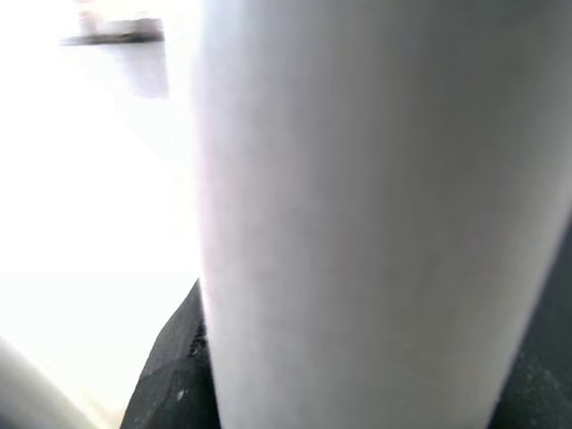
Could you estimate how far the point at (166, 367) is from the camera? It's roughly 0.062 m from the lens.
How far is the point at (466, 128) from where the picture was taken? 0.043 m from the camera.
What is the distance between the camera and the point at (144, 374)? Somewhere near 0.063 m.
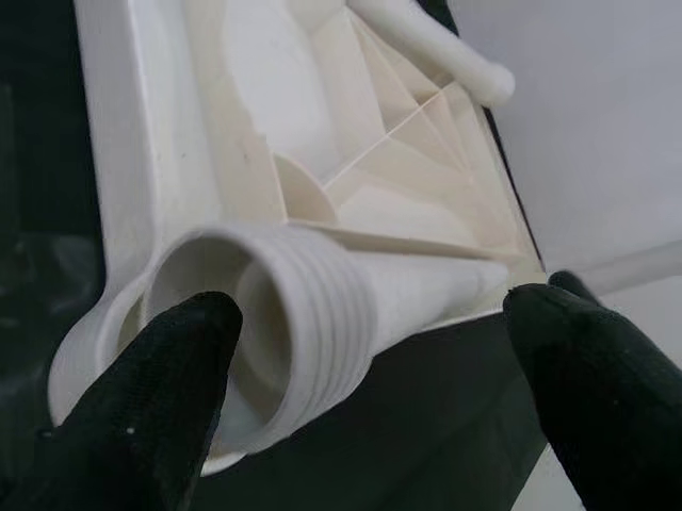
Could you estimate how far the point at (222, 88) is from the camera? It's roughly 0.185 m from the lens.
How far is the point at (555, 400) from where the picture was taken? 0.078 m from the camera.
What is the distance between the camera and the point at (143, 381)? Somewhere near 0.065 m.
